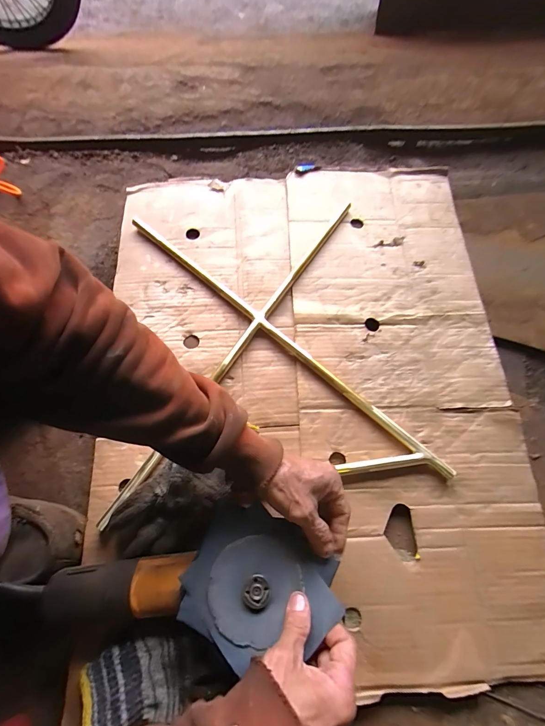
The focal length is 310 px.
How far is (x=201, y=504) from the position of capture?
1.338ft

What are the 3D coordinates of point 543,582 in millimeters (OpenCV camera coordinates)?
(349, 283, 399)

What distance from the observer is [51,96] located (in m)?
0.759

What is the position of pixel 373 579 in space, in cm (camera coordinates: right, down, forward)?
(13.1, 28.0, 40.2)

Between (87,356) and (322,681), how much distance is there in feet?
1.082

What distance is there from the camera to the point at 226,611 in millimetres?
320

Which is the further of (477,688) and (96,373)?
(477,688)

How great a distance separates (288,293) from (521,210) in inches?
19.42

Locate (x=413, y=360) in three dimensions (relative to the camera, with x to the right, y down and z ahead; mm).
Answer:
(231, -4, 513)

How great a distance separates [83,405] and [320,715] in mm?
310

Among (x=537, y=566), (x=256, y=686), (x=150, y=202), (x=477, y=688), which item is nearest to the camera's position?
(x=256, y=686)

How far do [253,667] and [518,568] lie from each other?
0.366 m

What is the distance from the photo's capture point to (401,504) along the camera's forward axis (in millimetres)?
436

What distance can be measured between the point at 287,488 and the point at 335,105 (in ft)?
2.904

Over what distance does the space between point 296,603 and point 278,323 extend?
0.381 meters

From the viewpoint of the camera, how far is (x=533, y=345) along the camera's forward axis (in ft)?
1.734

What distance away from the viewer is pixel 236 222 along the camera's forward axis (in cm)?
59.9

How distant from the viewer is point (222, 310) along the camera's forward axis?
53.7cm

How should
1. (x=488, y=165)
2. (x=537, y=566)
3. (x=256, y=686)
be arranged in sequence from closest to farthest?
(x=256, y=686) < (x=537, y=566) < (x=488, y=165)

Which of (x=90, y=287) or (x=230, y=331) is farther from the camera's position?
(x=230, y=331)

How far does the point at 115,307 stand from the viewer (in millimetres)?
288

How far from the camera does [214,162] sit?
70.3 cm
